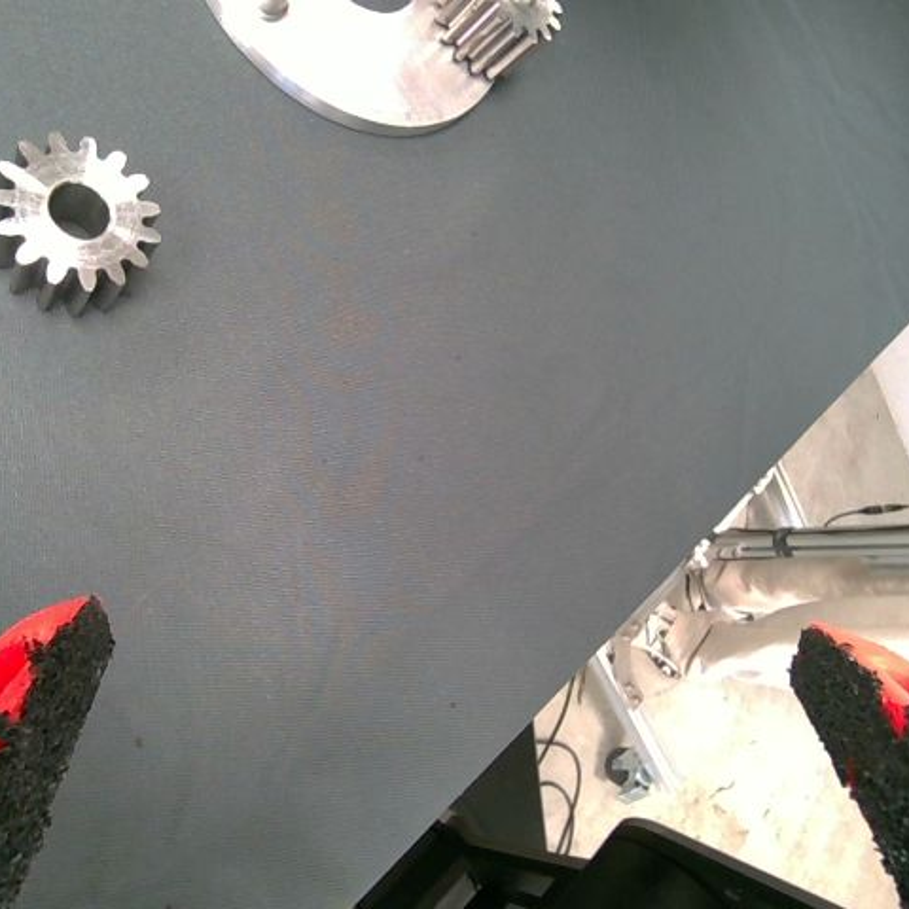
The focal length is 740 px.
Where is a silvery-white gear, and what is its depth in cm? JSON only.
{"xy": [67, 216], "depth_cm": 20.1}
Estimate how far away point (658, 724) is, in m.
1.520
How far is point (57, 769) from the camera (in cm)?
8.5
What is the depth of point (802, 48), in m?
0.432
